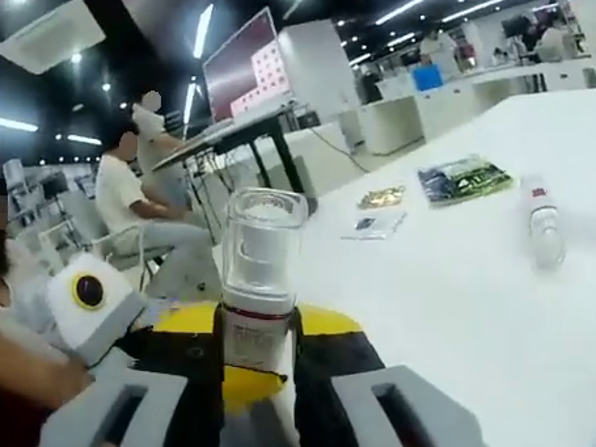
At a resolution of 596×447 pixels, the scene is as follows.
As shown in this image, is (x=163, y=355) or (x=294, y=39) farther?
(x=294, y=39)

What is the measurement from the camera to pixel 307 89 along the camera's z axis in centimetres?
405.0

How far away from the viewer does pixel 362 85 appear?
3.332 m

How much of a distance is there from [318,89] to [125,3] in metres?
3.833

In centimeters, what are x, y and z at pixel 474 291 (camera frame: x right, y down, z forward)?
(13.0, 5.4, 16.9)

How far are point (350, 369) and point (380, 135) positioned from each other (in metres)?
3.658

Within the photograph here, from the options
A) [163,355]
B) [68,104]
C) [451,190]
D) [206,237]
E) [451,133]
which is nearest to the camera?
[163,355]

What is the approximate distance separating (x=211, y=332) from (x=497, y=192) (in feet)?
1.094

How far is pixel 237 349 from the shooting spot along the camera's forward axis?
0.342ft

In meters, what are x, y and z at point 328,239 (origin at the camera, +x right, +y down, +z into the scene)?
(0.037, 0.020, 0.339)

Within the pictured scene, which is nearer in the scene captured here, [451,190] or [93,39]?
[451,190]

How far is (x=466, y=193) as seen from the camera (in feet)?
0.975

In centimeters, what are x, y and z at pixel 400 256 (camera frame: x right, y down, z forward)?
(9.8, 3.3, 25.1)

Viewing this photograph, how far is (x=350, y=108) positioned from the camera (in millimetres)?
4162

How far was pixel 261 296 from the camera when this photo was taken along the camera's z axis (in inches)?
3.96

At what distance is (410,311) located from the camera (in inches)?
7.22

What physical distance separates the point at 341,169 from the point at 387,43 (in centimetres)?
376.6

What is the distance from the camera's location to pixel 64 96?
2.674 m

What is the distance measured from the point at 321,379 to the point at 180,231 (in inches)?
59.99

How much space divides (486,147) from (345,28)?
5.011m

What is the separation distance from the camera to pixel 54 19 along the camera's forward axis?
108.9 centimetres

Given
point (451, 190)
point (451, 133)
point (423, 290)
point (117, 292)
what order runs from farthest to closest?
point (451, 133) → point (451, 190) → point (423, 290) → point (117, 292)

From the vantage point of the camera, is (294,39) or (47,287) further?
(294,39)
